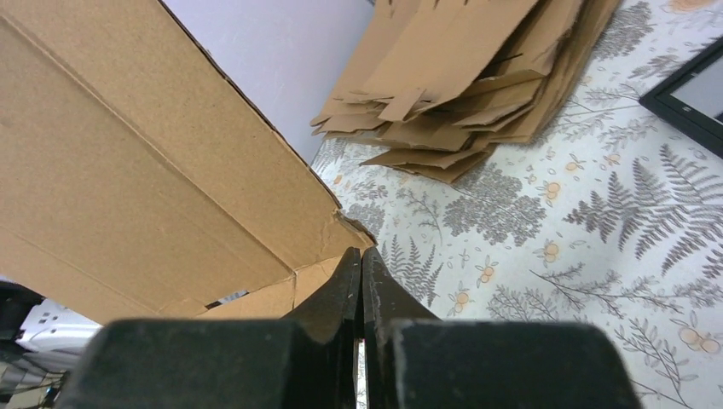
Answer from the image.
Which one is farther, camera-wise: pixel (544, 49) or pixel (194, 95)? Pixel (544, 49)
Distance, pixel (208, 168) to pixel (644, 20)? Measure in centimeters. ~40.1 cm
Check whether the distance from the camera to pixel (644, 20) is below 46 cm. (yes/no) Yes
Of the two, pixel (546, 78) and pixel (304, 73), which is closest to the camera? Pixel (546, 78)
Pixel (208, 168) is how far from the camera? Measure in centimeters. ~15.5 cm
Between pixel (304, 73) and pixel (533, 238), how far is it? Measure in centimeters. ~68.4 cm
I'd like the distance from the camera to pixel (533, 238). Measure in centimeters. ~32.7 cm
